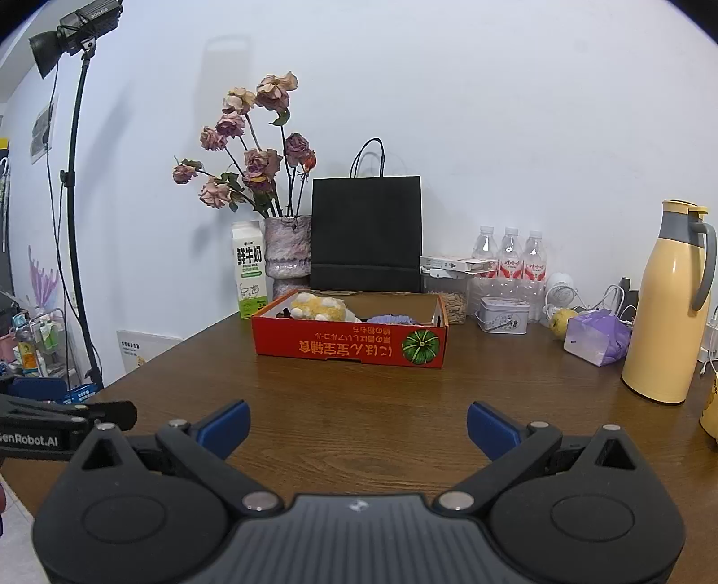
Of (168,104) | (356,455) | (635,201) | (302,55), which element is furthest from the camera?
(168,104)

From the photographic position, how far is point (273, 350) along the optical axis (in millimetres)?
564

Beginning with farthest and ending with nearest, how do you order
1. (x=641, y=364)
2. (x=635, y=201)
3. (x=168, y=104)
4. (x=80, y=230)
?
1. (x=80, y=230)
2. (x=168, y=104)
3. (x=635, y=201)
4. (x=641, y=364)

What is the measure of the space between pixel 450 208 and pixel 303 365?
0.516m

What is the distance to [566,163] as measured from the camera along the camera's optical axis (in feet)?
2.109

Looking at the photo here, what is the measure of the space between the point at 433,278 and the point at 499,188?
11.31 inches

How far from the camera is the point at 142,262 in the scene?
3.362 ft

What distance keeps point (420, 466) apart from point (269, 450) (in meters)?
0.158

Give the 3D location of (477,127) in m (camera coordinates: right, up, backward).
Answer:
(0.285, 0.475, -0.674)

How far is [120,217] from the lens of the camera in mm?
994

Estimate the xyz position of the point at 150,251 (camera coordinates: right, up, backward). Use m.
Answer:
(-0.749, 0.257, -1.001)

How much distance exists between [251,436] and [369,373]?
21.4 centimetres

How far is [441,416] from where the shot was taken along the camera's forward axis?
393 millimetres

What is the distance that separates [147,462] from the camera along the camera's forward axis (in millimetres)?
72

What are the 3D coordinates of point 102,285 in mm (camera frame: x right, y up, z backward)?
(-1110, 166, -1117)

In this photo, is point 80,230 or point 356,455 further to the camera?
point 80,230

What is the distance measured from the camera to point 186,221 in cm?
93.2

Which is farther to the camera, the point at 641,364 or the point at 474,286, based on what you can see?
the point at 474,286

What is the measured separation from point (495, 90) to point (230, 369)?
0.857 metres

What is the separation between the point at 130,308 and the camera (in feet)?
3.627

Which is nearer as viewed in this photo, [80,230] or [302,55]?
[302,55]

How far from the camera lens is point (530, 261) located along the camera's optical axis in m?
0.706

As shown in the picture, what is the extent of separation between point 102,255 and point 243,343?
1016 millimetres
